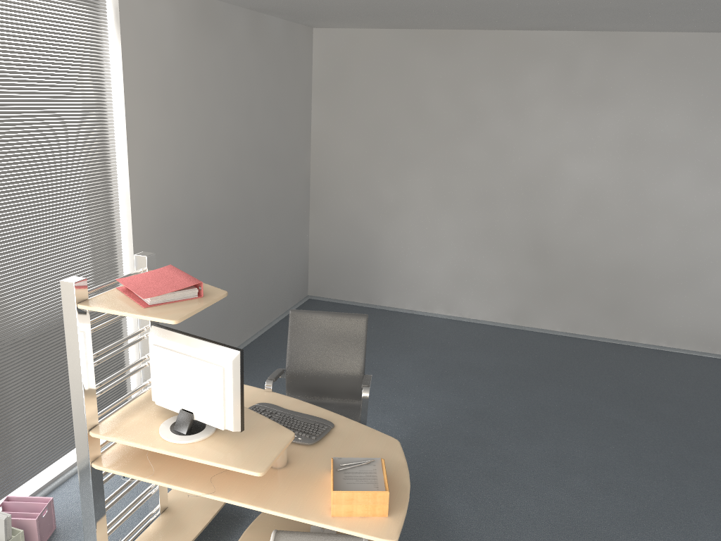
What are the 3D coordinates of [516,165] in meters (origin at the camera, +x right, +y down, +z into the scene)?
(1.57, -1.05, 6.29)

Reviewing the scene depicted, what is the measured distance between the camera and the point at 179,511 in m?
3.37

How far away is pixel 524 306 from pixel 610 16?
2.97 metres

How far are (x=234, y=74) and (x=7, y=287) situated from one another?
2650 mm

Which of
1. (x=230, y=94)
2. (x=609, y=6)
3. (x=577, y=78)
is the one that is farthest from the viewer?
(x=577, y=78)

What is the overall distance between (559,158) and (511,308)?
1.62 meters

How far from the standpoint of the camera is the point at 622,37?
5.72 meters

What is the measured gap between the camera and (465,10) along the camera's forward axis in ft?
15.7

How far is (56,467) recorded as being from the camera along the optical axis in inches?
152

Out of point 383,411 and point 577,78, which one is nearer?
point 383,411

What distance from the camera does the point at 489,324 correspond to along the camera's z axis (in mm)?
6750

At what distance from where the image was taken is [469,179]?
6.47 m

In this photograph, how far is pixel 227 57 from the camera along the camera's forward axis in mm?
5042

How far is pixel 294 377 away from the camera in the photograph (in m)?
3.82

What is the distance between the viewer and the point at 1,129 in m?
3.19

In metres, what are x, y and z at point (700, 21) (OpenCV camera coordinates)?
(2.63, -1.92, 4.83)

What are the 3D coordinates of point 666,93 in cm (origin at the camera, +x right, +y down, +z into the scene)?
(280, -162, 572)

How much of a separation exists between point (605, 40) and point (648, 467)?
3796 millimetres

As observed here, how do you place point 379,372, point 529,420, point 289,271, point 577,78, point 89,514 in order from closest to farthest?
1. point 89,514
2. point 529,420
3. point 379,372
4. point 577,78
5. point 289,271

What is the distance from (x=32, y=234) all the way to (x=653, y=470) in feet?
13.6

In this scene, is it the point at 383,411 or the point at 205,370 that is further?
the point at 383,411

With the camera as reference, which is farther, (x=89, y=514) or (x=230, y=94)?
(x=230, y=94)

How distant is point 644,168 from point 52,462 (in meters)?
5.48
